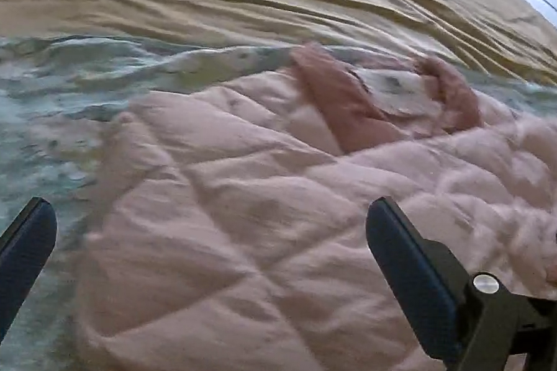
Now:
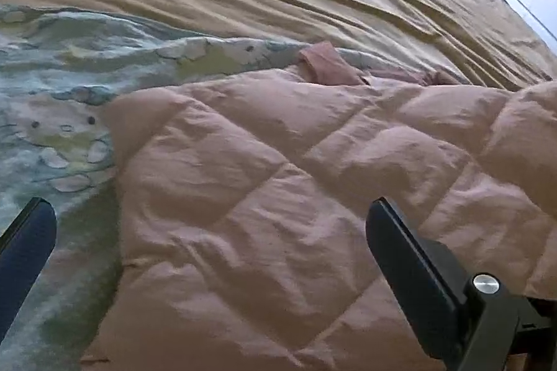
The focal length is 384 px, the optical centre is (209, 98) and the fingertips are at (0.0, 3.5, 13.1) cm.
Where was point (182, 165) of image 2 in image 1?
[181, 163]
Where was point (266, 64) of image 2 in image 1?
[259, 68]
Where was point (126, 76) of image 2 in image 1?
[132, 92]
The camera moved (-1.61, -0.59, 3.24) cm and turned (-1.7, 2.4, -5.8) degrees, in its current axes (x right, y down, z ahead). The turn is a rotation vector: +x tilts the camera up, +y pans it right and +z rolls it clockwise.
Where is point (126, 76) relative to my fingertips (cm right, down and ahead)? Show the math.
Same point in image 1: (132, 92)
Lens distortion: small
Without the rotation = (132, 92) rotated by (1.7, -2.4, 5.8) degrees = (117, 72)
Disparity in x = 117 - 126 = -9 px, too small to triangulate
Depth by eye ≈ 34.4 cm
Right of the camera = (x - centre x) × depth / focal length = (126 - 209) × 34.4 / 384 = -7.4 cm
Down from the camera = (y - centre y) × depth / focal length = (76 - 98) × 34.4 / 384 = -2.0 cm
From the fingertips = (right, down, depth) - fingertips = (-7.4, -2.0, 34.4) - (0.0, 3.5, 13.1) = (-7.4, -5.5, 21.3) cm
Between the fingers? no
